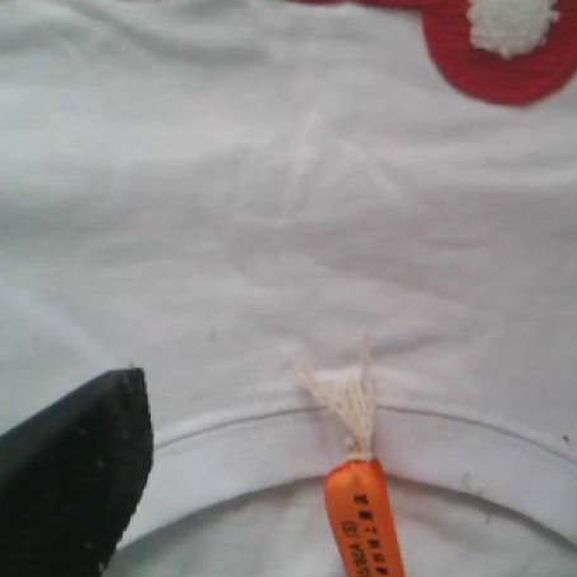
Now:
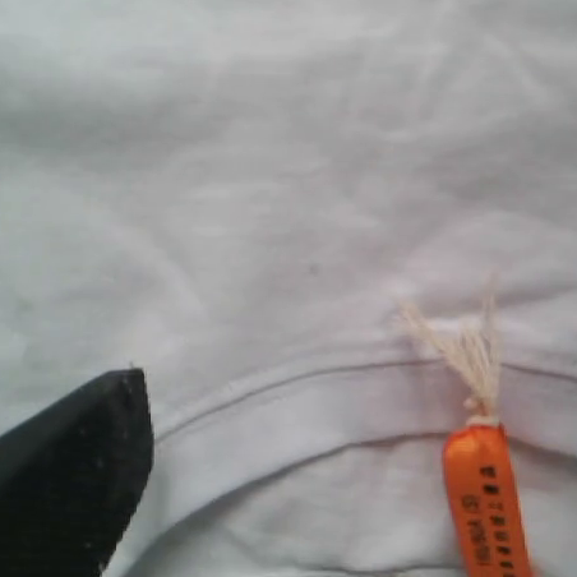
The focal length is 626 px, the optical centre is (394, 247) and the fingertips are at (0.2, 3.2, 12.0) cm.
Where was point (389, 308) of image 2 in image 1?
[282, 364]
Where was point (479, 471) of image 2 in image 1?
[354, 499]
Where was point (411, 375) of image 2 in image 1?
[302, 422]
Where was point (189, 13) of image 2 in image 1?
[94, 126]
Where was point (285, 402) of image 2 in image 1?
[194, 452]
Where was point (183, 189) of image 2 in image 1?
[95, 270]
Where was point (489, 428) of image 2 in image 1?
[362, 461]
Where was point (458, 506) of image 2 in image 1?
[339, 532]
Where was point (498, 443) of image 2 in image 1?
[370, 474]
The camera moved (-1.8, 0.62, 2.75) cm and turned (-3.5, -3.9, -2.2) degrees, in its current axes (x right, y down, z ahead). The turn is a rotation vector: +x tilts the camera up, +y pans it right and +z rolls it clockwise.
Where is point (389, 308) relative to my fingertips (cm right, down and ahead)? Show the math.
Same point in image 1: (282, 364)
Lens distortion: small
With the camera's turn undone = (282, 364) rotated by (3.5, 3.9, 2.2) degrees = (323, 320)
Parallax in x = 323 - 389 = -66 px
Pixels from centre = 323 - 394 = -71 px
Depth = (focal length * move right - pixels from centre * move ahead) / parallax = (626 * (-1.8) - (-71) * 2.75) / (-66) = (-1126.8 - (-195.25)) / (-66) = -931.55 / (-66) = 14.1 cm
Right of the camera = (x - centre x) * depth / focal length = (389 - 394) * 14.1 / 626 = -0.1 cm
Down from the camera = (y - centre y) * depth / focal length = (308 - 247) * 14.1 / 626 = 1.4 cm
Offset = (right, down, depth) - fingertips = (-0.1, 1.4, 14.1) - (0.2, 3.2, 12.0) = (-0.3, -1.8, 2.1) cm
Between the fingers? no
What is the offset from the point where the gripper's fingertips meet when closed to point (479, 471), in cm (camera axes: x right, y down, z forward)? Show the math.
Same point in image 1: (354, 499)
Lens distortion: small
With the camera's turn undone = (354, 499) rotated by (3.5, 3.9, 2.2) degrees = (388, 454)
Parallax in x = 388 - 479 = -91 px
Pixels from centre = 388 - 394 = -6 px
Depth = (focal length * move right - pixels from centre * move ahead) / parallax = (626 * (-1.8) - (-6) * 2.75) / (-91) = (-1126.8 - (-16.5)) / (-91) = -1110.3 / (-91) = 12.2 cm
Right of the camera = (x - centre x) * depth / focal length = (479 - 394) * 12.2 / 626 = 1.7 cm
Down from the camera = (y - centre y) * depth / focal length = (471 - 247) * 12.2 / 626 = 4.4 cm
Offset = (right, down, depth) - fingertips = (1.7, 4.4, 12.2) - (0.2, 3.2, 12.0) = (1.5, 1.2, 0.2) cm
Between the fingers? maybe
